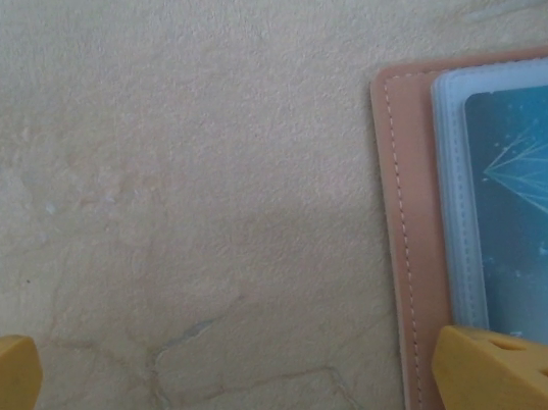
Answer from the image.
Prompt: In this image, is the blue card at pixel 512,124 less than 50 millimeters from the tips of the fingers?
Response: no

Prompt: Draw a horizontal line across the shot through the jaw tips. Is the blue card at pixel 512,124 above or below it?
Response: above

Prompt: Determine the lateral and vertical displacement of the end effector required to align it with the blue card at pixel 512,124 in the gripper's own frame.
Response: 64 millimeters to the right and 49 millimeters up

